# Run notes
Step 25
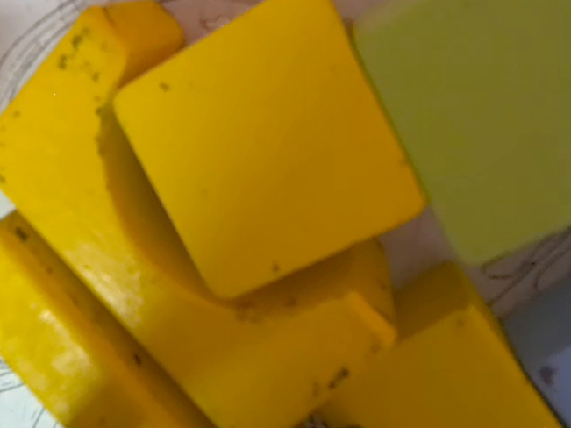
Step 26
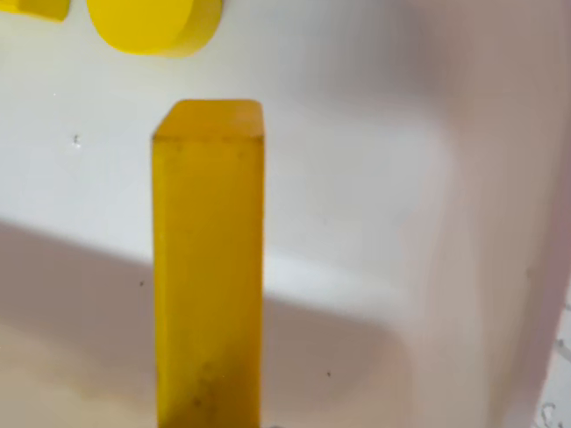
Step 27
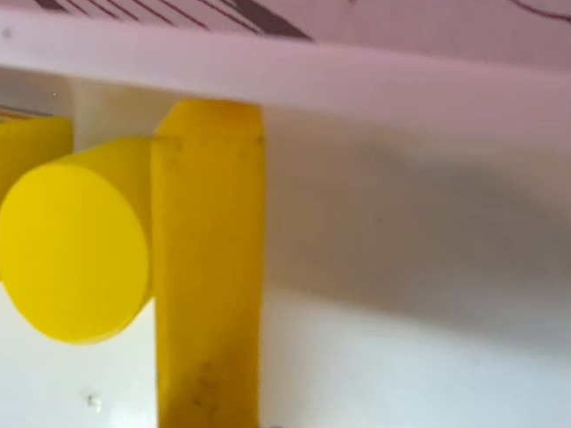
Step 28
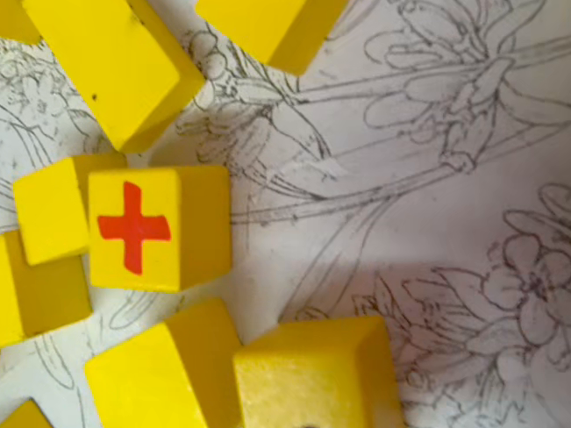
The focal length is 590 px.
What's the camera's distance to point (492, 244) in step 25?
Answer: Approximately 76 millimeters.
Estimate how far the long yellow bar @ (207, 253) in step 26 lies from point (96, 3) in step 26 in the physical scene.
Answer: Approximately 93 millimeters.
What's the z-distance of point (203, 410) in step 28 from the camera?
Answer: Approximately 146 millimeters.
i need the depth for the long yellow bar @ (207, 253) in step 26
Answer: Approximately 81 millimeters.
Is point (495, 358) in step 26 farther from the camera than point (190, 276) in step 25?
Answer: Yep.
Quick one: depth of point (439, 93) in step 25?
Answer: Approximately 71 millimeters.
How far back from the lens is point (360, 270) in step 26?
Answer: Approximately 179 millimeters.
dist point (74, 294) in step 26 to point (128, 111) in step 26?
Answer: Approximately 59 millimeters.
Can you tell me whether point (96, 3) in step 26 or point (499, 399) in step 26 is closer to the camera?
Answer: Point (499, 399) in step 26.
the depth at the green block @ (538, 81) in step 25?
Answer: Approximately 69 millimeters.
